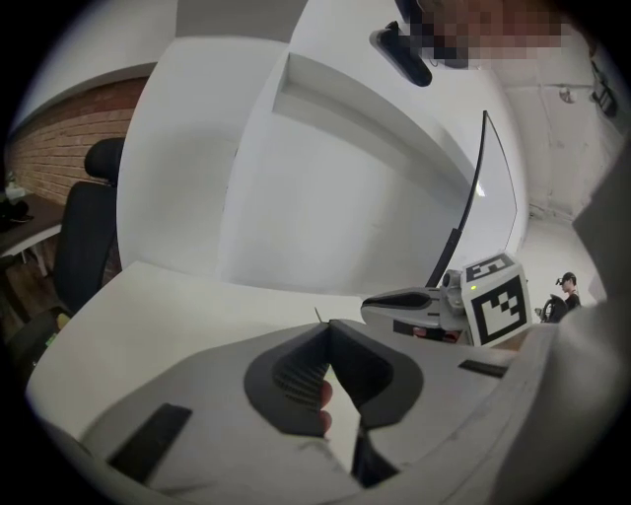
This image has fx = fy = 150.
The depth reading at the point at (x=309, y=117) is 16.5 inches.
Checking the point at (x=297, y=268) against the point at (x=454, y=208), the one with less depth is the point at (x=297, y=268).
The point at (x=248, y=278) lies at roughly 23.0 inches from the camera.
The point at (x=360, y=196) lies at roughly 22.6 inches from the camera.
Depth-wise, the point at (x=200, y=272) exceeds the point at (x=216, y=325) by 4.1 inches.
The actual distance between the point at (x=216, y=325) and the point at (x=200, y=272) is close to 7.3 inches.
